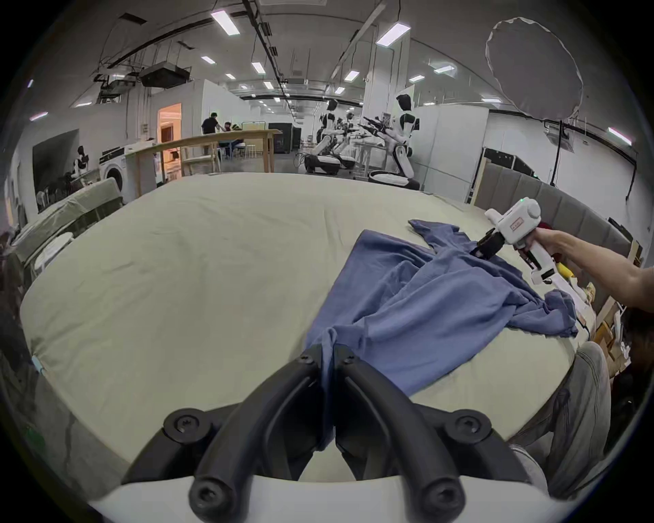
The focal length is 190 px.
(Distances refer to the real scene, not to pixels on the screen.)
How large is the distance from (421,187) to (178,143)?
369.5 cm

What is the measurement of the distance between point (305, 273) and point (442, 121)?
3.64 m

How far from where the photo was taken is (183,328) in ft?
0.55

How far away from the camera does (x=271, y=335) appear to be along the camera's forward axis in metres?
0.18

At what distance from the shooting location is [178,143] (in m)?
1.24

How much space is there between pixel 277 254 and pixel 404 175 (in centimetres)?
272.0

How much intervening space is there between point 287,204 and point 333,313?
0.40 meters

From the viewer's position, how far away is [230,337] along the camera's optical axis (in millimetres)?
173

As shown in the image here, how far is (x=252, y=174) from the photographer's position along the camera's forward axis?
36.62 inches

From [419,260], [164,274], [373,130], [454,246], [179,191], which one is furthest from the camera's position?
[373,130]

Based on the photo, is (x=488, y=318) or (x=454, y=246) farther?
(x=454, y=246)

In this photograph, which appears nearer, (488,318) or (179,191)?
(488,318)

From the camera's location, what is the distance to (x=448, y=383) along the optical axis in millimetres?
149

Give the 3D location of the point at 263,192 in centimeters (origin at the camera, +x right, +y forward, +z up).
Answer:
(-21.8, 60.9, 23.6)

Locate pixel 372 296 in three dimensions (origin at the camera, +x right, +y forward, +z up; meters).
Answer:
(0.054, 0.227, -0.041)

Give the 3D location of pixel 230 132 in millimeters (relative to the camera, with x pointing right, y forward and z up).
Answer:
(-853, 1312, 1138)

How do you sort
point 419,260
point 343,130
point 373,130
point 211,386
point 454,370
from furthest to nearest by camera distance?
1. point 343,130
2. point 373,130
3. point 419,260
4. point 454,370
5. point 211,386

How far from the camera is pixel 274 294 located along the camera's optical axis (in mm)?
232

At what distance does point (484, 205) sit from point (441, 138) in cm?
233.8

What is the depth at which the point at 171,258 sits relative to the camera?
0.864ft

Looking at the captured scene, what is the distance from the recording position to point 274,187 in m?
0.69

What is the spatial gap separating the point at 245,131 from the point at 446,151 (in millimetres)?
2909

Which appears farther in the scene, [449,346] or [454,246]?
[454,246]
